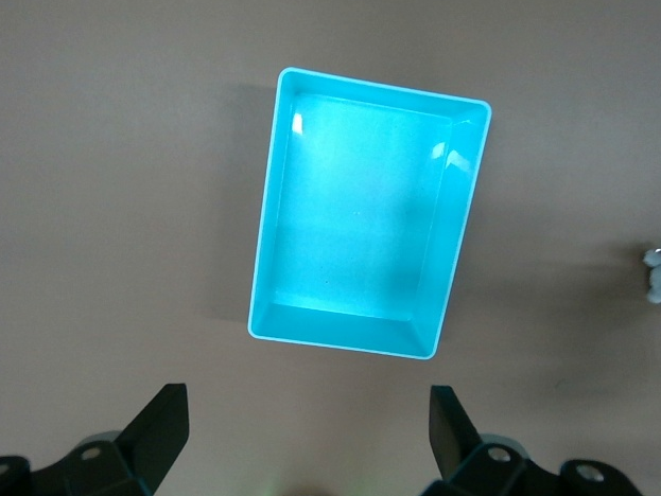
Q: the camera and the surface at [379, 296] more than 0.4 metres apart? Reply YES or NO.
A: YES
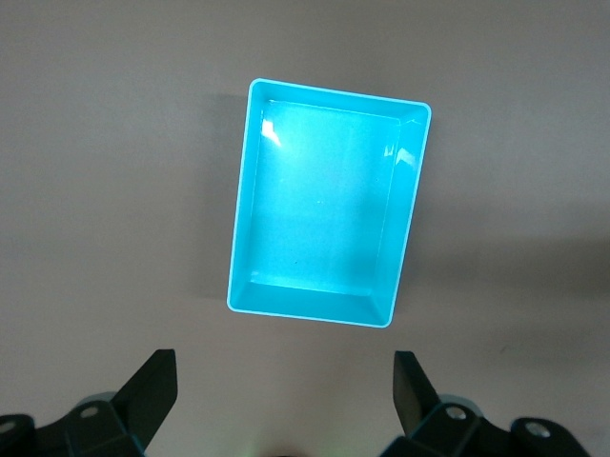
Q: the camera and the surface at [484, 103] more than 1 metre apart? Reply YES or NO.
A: NO
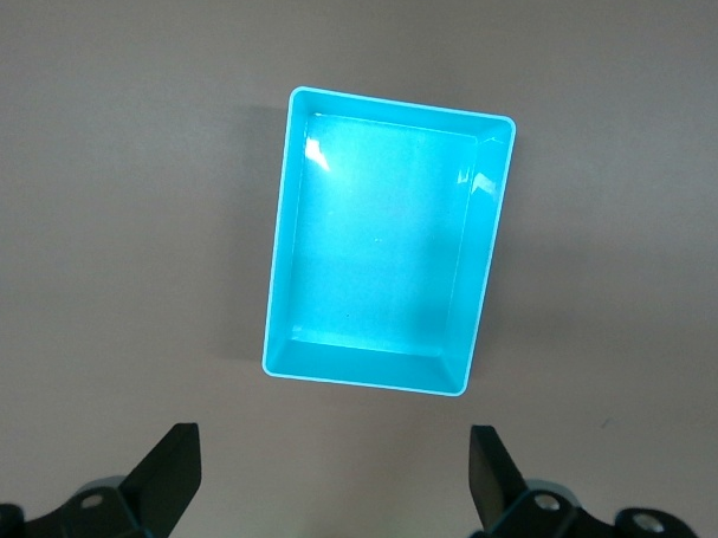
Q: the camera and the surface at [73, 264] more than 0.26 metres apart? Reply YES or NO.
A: YES
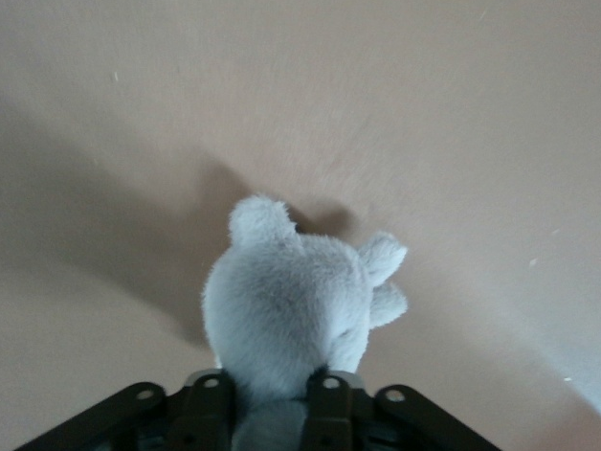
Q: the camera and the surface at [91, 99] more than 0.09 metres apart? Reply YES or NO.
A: YES
